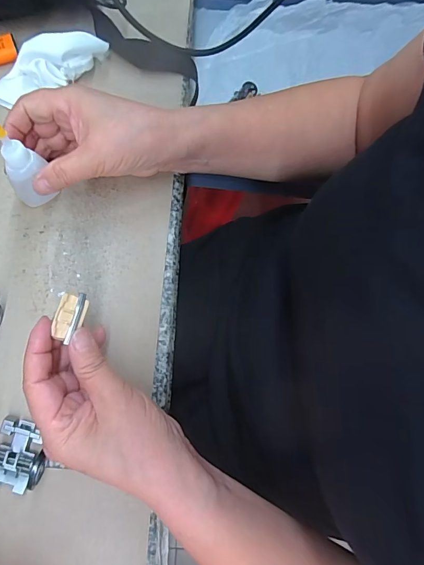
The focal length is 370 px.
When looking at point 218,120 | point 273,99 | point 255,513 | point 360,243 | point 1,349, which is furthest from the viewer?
point 273,99

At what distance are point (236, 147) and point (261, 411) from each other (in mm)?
212

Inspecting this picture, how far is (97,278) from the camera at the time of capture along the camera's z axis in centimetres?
29.2

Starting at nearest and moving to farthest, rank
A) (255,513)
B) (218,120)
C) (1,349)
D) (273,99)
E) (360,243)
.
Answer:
(360,243)
(255,513)
(1,349)
(218,120)
(273,99)

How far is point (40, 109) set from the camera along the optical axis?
0.819 feet

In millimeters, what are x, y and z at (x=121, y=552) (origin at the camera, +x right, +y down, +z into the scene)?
(-65, 187, 249)

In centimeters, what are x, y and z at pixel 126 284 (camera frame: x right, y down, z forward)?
(-7.3, 0.1, 29.4)

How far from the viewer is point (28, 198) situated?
0.913 ft

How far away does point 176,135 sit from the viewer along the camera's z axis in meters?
0.272

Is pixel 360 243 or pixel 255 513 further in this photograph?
pixel 255 513

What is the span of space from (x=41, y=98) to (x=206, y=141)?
0.124 metres

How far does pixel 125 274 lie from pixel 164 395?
100 millimetres

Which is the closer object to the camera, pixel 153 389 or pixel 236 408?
pixel 153 389

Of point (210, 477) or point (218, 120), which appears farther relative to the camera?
point (218, 120)

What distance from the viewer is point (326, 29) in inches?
28.20

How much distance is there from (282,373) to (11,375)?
8.05 inches

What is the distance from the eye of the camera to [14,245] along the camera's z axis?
0.288m

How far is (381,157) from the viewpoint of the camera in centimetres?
22.0

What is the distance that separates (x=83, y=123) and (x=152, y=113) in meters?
0.050

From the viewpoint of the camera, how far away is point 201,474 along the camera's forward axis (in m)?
0.228

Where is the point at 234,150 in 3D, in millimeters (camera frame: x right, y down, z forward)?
(13, -108, 314)

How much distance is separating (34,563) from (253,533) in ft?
0.491

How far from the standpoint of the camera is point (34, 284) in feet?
0.919
